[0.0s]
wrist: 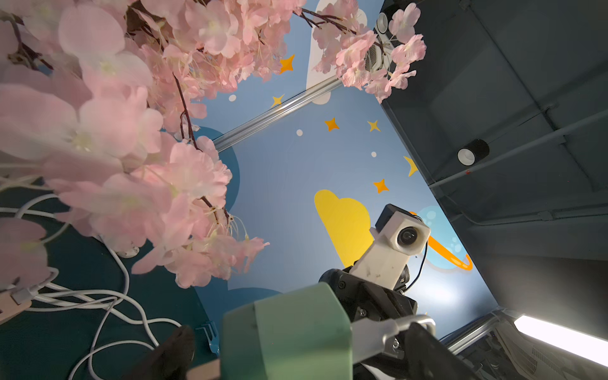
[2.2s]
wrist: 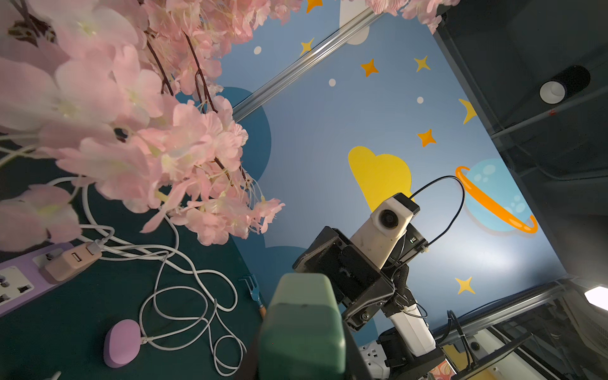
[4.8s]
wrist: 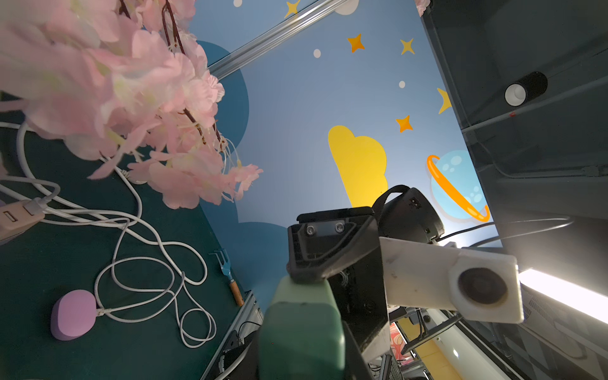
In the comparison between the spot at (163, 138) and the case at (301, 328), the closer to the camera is the case at (301, 328).
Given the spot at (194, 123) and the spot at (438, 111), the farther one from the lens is the spot at (438, 111).
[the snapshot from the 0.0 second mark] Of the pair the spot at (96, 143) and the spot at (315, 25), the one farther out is the spot at (315, 25).
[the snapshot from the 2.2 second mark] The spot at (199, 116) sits 159 mm from the camera.
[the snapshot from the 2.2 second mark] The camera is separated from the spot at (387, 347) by 475 mm.
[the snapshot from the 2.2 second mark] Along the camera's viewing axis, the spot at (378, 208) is 252 mm out.
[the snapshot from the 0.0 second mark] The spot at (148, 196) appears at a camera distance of 88 mm.
